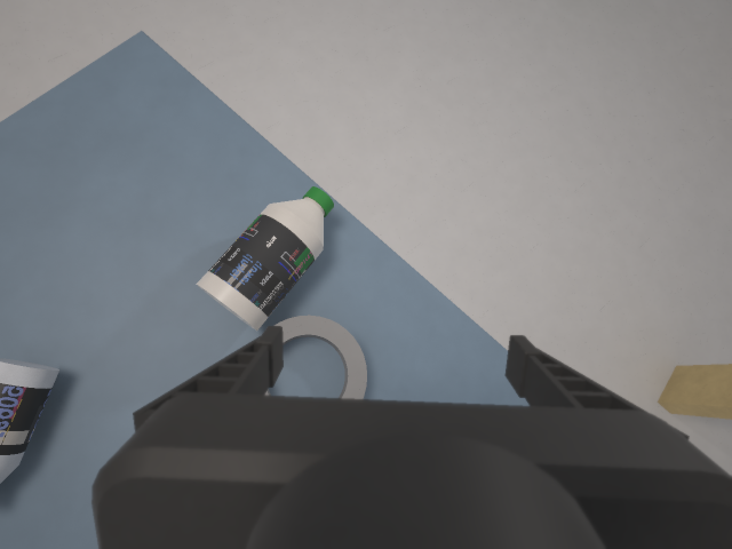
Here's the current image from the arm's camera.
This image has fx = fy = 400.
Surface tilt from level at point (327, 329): 0°
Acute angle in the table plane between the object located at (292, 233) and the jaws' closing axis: 57°
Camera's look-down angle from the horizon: 73°
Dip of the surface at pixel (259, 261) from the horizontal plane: 4°
